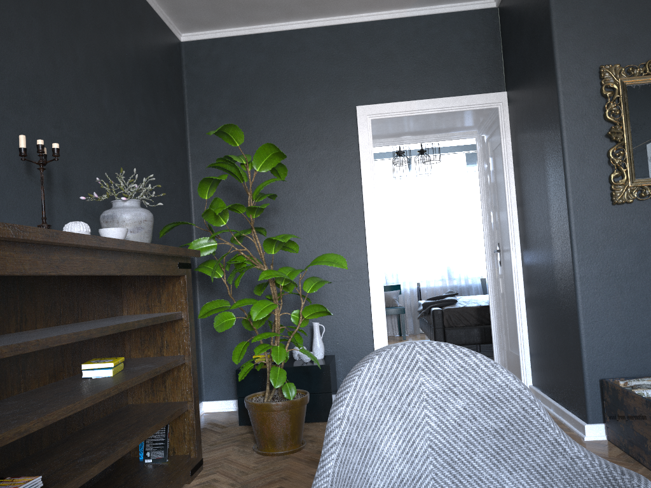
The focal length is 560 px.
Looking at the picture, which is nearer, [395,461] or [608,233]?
[395,461]

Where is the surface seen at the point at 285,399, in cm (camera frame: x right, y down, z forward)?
(-23, 84, 321)

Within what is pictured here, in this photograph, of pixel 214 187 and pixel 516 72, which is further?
pixel 516 72

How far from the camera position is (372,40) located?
4.40m

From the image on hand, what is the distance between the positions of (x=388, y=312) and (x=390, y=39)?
4.57 m

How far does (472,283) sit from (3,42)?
292 inches

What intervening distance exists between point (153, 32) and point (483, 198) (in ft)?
10.2

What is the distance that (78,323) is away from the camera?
2.49 metres

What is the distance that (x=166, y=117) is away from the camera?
406cm

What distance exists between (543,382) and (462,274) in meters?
4.91

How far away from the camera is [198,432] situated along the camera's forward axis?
297cm

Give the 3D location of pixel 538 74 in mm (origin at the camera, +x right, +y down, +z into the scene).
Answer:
(1308, -1098, 3467)

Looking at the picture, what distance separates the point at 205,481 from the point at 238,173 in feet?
5.59

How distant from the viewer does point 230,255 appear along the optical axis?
443cm

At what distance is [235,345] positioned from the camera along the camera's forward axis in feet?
14.4

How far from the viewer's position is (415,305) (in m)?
8.77

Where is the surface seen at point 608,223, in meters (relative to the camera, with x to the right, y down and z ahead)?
(1.55, -0.16, 3.09)

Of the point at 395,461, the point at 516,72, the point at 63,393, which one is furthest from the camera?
the point at 516,72

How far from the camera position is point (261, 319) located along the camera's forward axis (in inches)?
133

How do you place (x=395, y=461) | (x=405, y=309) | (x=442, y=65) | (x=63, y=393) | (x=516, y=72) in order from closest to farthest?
1. (x=395, y=461)
2. (x=63, y=393)
3. (x=516, y=72)
4. (x=442, y=65)
5. (x=405, y=309)

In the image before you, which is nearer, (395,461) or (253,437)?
(395,461)

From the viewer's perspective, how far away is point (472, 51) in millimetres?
4322

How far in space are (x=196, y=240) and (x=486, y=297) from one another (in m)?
4.17
